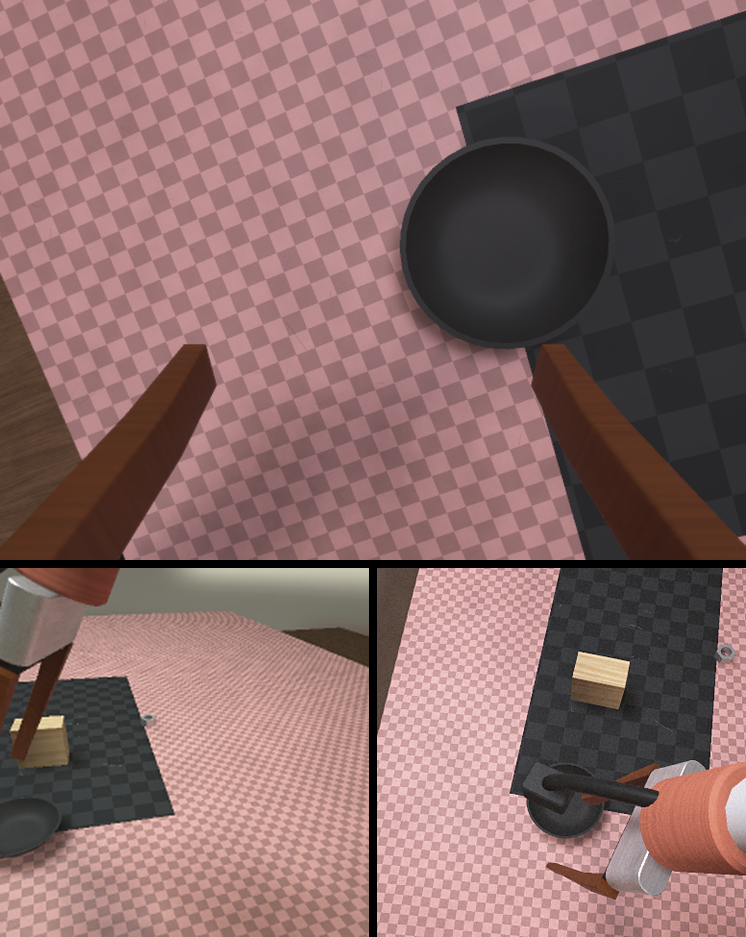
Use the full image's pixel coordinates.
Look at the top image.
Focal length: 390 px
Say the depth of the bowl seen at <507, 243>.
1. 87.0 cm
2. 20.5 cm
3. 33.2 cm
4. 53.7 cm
2.
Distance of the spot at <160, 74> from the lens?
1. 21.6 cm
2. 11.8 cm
1.
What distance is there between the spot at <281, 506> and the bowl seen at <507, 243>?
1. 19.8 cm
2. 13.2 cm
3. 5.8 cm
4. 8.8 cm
1.
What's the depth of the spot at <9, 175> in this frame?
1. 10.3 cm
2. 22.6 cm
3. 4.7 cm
2.
